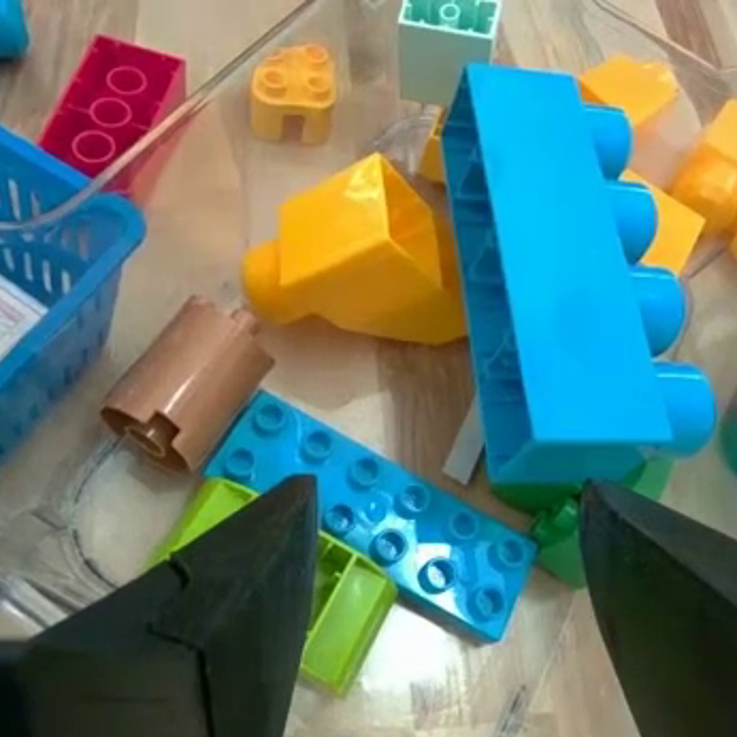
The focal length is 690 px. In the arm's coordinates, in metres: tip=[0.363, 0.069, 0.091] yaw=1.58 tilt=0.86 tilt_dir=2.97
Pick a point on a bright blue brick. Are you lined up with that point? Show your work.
Bright blue brick: at (454, 557)
Going straight down, the gripper lands at: (361, 602)
Error right in the picture ≈ 0.029 m
Error up in the picture ≈ 0.017 m
Picture right, in the arm's axes = (cos(yaw), sin(yaw)) = (cos(1.58), sin(1.58)) = (-0.009, 1.000)
Picture up, in the arm's axes = (-sin(yaw), cos(yaw)) = (-1.000, -0.009)
Move = error right × picture right + error up × picture up = 0.029 × (-0.009, 1.000) + 0.017 × (-1.000, -0.009) = (-0.017, 0.029) m
Target = tip + move = (0.363, 0.069) + (-0.017, 0.029) = (0.346, 0.098) m
Length of the move = √((-0.017)² + 0.029²) = 0.034 m
Lined up (within 0.02 m)? 0.034 ≥ 0.02, so no
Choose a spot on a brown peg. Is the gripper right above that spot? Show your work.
Brown peg: at (184, 390)
Going straight down, the gripper lands at: (361, 602)
Error right in the picture ≈ -0.051 m
Error up in the picture ≈ 0.051 m
Picture right, in the arm's axes = (cos(yaw), sin(yaw)) = (cos(1.58), sin(1.58)) = (-0.009, 1.000)
Picture up, in the arm's axes = (-sin(yaw), cos(yaw)) = (-1.000, -0.009)
Move = error right × picture right + error up × picture up = -0.051 × (-0.009, 1.000) + 0.051 × (-1.000, -0.009) = (-0.051, -0.051) m
Target = tip + move = (0.363, 0.069) + (-0.051, -0.051) = (0.312, 0.018) m
Length of the move = √((-0.051)² + (-0.051)²) = 0.072 m
Lined up (within 0.02 m)? 0.072 ≥ 0.02, so no
